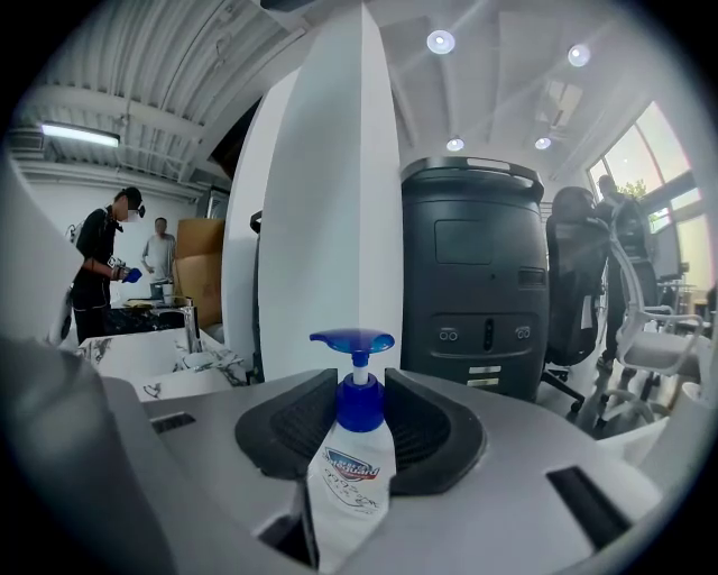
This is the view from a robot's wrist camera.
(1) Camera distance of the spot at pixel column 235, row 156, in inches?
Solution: It's about 62.6in away.
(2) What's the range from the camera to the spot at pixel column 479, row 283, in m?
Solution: I'd say 0.396m.
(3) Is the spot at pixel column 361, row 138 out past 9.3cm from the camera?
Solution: yes
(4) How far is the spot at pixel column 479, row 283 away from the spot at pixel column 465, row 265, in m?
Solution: Somewhere around 0.062m.
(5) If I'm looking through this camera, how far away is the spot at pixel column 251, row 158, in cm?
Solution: Around 86.4cm.
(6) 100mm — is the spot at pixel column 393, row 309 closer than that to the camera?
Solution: no
